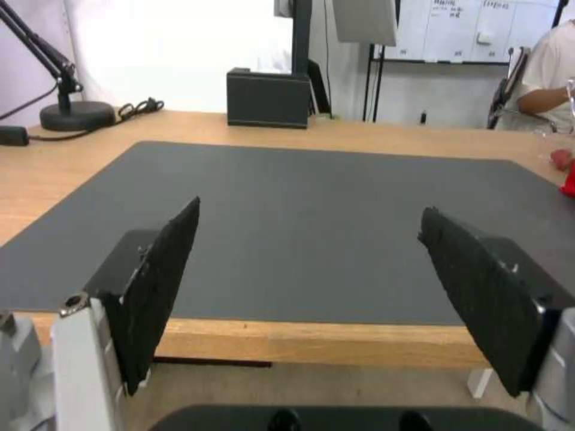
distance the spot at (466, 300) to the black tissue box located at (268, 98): 67.2 centimeters
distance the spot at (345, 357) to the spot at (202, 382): 104.2 centimeters
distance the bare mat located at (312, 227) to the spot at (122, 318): 30.8 centimeters
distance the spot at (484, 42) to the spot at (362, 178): 294.5 centimeters
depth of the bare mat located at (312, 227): 37.8 centimeters
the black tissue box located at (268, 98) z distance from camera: 72.0 centimeters
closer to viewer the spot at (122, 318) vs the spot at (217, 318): The spot at (122, 318)
